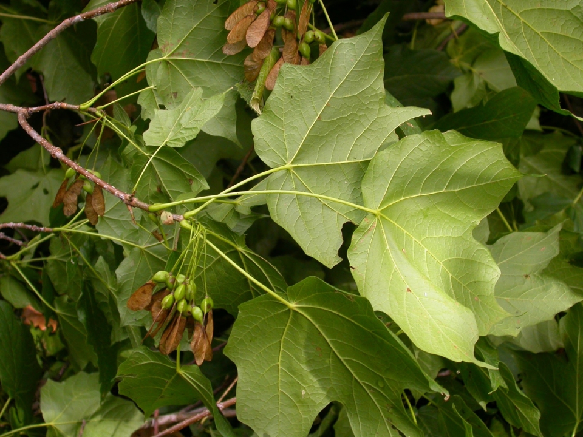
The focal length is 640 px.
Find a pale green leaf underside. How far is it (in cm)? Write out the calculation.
Pixel: (327, 138)
Edge pixels: (299, 244), (381, 20)
Span in pixels = sqrt((381 - 299)^2 + (244 - 20)^2) = 239 px
Actual span ≈ 11.8 cm
Distance from the camera = focal length * actual span / span in pixels = 640 * 11.8 / 239 = 31.6 cm
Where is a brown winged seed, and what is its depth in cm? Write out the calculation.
Pixel: (258, 28)
Edge pixels: (249, 46), (268, 9)
Span in pixels = sqrt((268 - 249)^2 + (46 - 9)^2) = 42 px
Actual span ≈ 2.1 cm
Distance from the camera = focal length * actual span / span in pixels = 640 * 2.1 / 42 = 32.0 cm
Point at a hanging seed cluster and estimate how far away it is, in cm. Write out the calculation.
Pixel: (179, 304)
Edge pixels: (191, 229), (197, 364)
Span in pixels = sqrt((197 - 191)^2 + (364 - 229)^2) = 135 px
Actual span ≈ 6.4 cm
Distance from the camera = focal length * actual span / span in pixels = 640 * 6.4 / 135 = 30.3 cm
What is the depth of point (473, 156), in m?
0.295
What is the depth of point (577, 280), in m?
0.377
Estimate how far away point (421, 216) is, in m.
0.301
